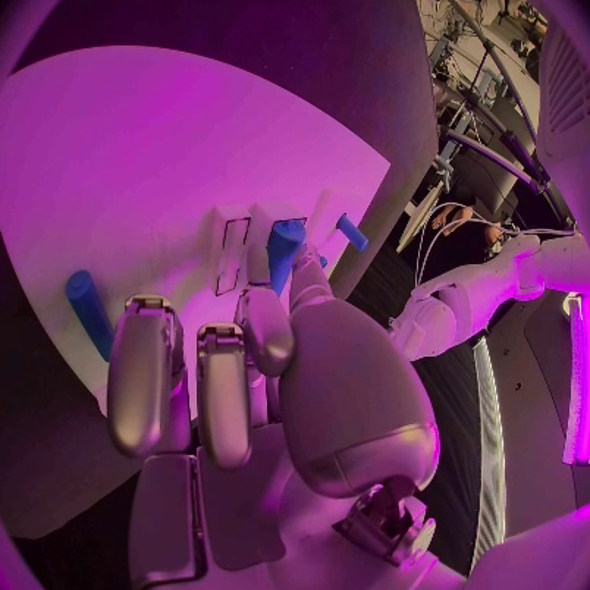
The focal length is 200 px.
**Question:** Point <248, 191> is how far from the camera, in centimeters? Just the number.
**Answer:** 12.4

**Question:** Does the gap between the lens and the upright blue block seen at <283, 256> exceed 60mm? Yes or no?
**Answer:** yes

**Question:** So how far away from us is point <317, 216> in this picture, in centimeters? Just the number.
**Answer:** 20.1

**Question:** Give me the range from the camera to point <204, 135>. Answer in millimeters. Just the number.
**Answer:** 80

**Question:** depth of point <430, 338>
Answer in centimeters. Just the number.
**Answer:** 28.8

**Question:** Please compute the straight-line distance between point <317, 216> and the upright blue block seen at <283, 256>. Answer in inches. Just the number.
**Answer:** 3.0

